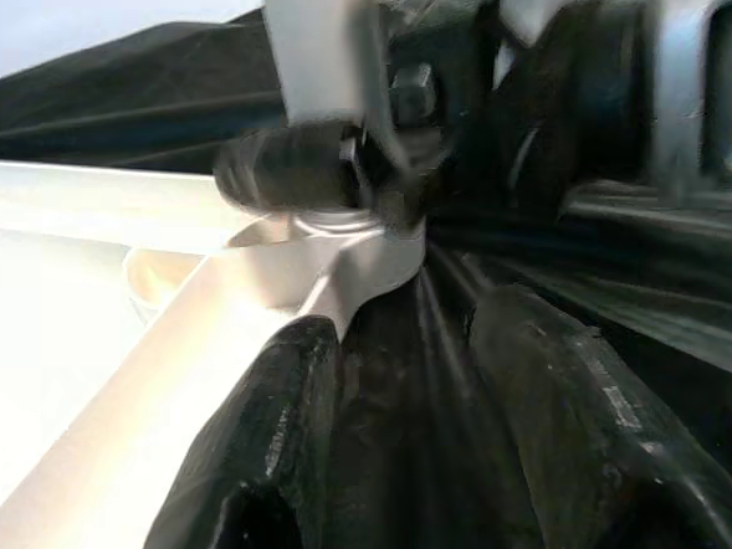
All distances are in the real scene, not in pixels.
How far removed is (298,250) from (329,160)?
5.4cm

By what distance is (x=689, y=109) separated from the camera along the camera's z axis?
4.08 inches

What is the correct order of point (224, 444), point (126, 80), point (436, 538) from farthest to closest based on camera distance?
point (126, 80) → point (436, 538) → point (224, 444)

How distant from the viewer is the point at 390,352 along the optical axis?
186 millimetres

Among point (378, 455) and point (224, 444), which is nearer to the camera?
point (224, 444)

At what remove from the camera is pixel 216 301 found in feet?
0.591

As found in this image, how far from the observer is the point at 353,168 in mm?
121

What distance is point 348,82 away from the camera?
5.60 inches

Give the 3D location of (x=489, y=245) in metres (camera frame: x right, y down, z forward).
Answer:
(0.052, -0.012, 0.213)

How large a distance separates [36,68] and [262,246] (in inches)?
17.27

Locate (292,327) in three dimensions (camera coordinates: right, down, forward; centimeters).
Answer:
(-1.3, 0.9, 8.7)

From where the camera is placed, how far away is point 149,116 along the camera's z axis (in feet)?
1.145

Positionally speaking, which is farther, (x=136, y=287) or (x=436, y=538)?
(x=136, y=287)

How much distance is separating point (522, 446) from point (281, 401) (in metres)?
0.040

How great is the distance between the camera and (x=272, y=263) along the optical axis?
0.177 metres

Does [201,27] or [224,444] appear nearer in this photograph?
[224,444]

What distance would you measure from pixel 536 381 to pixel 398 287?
132 mm

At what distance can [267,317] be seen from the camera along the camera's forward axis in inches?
7.33

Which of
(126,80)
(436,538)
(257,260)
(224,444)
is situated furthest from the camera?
(126,80)

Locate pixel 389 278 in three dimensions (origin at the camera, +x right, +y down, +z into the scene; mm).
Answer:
(9, 2, 195)

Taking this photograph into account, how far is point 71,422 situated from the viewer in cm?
12.2

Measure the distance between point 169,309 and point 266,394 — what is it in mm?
105

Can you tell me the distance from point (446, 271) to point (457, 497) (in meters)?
0.092
